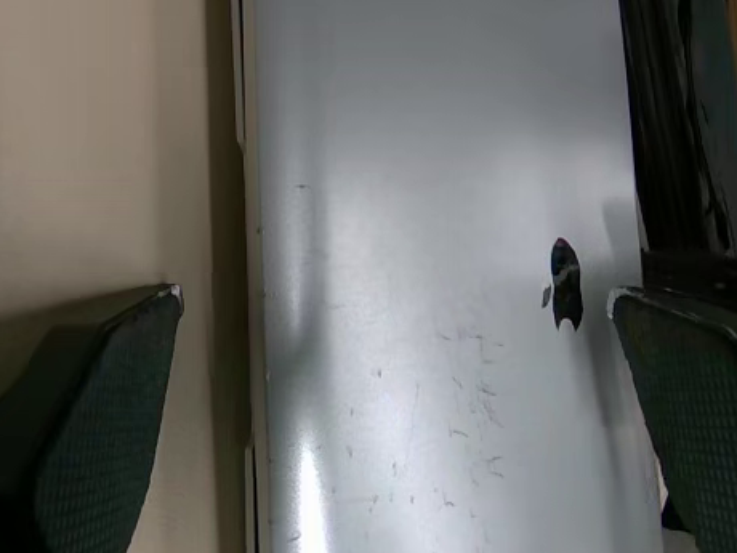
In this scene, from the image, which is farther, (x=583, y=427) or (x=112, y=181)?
(x=583, y=427)

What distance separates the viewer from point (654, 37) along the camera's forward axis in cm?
35.7

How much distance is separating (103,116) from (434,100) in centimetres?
6.7

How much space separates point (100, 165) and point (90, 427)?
43 mm

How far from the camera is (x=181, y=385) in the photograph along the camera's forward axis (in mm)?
98

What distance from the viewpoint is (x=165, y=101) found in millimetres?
100

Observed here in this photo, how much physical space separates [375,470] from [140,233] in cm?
5.6

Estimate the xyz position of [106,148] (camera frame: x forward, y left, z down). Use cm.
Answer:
(9.3, 4.0, -1.9)

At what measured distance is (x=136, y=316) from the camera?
7.8 cm

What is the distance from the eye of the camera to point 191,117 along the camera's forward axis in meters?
0.103

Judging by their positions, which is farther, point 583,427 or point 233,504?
point 583,427

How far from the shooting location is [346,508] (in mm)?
106

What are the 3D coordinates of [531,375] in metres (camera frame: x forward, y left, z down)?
(0.154, -0.039, 0.024)

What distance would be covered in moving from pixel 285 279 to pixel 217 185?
2.0 centimetres

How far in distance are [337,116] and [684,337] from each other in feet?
0.212

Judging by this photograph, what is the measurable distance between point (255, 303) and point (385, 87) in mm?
49

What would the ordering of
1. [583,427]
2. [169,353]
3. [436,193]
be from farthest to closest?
[583,427] → [436,193] → [169,353]

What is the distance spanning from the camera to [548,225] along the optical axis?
0.170m

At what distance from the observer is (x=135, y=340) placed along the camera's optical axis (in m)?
0.077

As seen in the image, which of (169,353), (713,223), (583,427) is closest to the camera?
(169,353)

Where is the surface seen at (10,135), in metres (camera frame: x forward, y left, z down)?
(0.081, 0.049, -0.019)

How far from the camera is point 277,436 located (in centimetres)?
9.8

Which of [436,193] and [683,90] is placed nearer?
[436,193]
